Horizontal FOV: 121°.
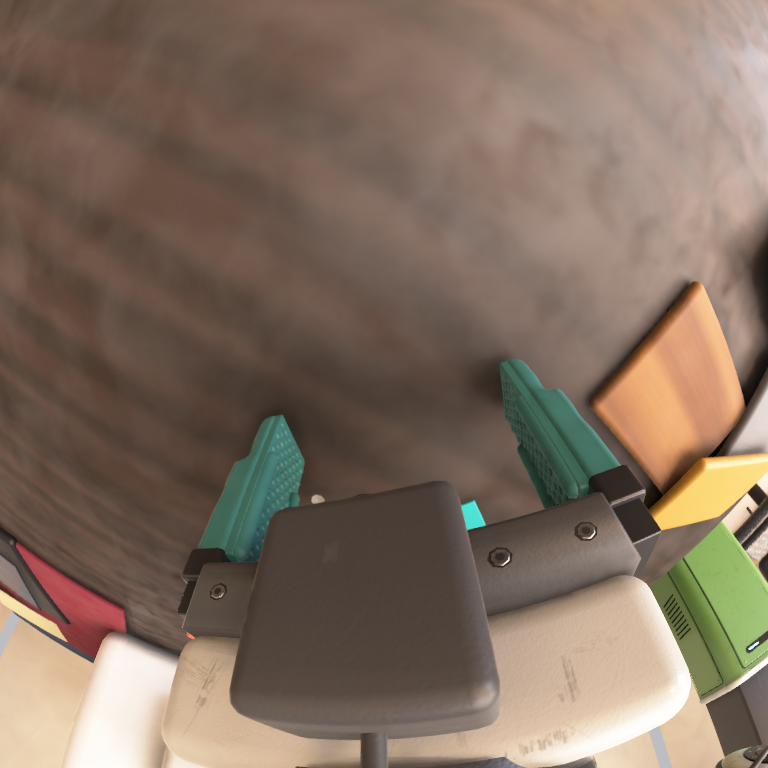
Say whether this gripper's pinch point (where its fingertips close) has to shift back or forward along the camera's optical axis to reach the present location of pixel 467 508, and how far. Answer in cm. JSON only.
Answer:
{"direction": "forward", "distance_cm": 3.7}

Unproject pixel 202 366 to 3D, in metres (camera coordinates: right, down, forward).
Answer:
(-0.083, -0.008, 0.152)

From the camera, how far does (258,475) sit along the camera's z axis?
120 millimetres

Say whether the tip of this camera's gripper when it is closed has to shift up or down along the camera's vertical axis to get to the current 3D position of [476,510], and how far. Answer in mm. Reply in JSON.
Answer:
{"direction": "down", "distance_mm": 58}

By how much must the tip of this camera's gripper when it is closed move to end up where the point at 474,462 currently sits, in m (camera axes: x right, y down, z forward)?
(0.041, 0.026, 0.023)

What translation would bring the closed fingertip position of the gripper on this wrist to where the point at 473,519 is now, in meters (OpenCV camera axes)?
(0.047, 0.065, 0.042)

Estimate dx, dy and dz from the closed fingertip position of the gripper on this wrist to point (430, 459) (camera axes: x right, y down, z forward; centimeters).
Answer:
(1.8, 2.4, 2.1)

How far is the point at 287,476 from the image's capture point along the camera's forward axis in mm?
144

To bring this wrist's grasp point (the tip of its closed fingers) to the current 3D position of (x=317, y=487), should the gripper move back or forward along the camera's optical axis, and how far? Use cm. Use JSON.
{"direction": "forward", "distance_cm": 2.9}

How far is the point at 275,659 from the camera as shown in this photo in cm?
3.3

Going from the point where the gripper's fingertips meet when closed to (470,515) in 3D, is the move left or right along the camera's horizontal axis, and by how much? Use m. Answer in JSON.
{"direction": "right", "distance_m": 0.045}

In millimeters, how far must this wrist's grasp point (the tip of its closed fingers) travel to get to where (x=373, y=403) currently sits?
12

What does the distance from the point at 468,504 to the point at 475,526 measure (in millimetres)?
22

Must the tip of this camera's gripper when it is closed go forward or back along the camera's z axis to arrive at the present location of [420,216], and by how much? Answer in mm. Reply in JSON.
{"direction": "back", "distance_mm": 32}

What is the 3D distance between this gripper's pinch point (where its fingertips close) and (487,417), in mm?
45

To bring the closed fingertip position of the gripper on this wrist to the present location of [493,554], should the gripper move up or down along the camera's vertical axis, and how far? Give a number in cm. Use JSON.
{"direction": "down", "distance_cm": 1.8}

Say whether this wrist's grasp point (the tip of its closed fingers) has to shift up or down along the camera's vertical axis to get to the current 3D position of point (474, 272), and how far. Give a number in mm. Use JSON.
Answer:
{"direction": "up", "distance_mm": 58}

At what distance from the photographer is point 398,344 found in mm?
150
